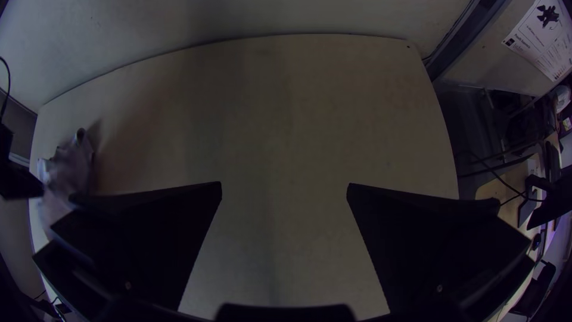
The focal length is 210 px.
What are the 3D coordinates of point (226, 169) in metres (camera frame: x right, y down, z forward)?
(-0.079, 0.045, 0.267)

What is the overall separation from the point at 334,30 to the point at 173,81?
0.308m

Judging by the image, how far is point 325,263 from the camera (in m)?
0.228

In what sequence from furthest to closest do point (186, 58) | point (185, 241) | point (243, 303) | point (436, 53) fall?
point (436, 53)
point (186, 58)
point (243, 303)
point (185, 241)

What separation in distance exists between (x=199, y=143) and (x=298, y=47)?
0.735ft

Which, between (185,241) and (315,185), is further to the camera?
(315,185)

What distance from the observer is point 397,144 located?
27.6 centimetres

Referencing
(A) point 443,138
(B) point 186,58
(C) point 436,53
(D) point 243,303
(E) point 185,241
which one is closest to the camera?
(E) point 185,241

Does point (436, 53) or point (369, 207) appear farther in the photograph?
point (436, 53)

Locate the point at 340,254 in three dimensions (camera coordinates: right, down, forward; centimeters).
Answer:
(7.3, 15.6, 23.1)

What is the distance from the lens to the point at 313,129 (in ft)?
0.930

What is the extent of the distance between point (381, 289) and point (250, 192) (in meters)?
0.241

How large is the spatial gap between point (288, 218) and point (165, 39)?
384 mm

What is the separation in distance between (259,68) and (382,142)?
22.2cm

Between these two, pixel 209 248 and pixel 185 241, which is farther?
pixel 209 248

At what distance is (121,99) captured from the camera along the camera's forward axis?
307 millimetres

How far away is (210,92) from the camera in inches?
11.93

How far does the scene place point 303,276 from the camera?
22.3 centimetres

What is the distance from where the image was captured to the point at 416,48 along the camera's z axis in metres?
0.375

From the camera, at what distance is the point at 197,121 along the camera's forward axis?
28.9cm

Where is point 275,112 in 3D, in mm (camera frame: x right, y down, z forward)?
(-13, -34, 292)

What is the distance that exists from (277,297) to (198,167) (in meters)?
0.214

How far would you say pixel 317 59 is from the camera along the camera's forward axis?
32.0 cm
